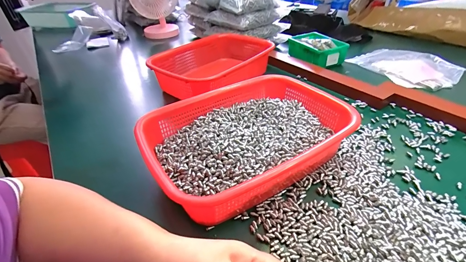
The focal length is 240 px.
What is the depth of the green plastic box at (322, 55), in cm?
69.0
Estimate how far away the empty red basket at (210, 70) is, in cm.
60.5
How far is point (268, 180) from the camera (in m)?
0.33
